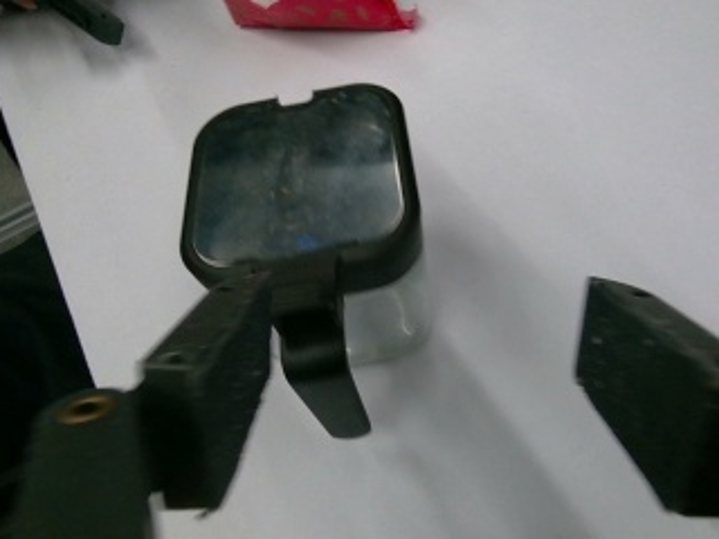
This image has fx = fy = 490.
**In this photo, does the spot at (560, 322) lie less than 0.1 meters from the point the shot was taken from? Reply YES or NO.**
NO

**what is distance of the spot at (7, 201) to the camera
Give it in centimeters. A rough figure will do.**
Estimated at 129 centimeters.

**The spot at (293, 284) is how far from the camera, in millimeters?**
Roughly 132 millimeters from the viewpoint.

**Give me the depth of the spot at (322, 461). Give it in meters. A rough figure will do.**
Its depth is about 0.20 meters.

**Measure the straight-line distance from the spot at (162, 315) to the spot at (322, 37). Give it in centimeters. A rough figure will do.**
About 21 centimeters, straight-line.

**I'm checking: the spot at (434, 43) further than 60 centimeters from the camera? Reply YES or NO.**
NO

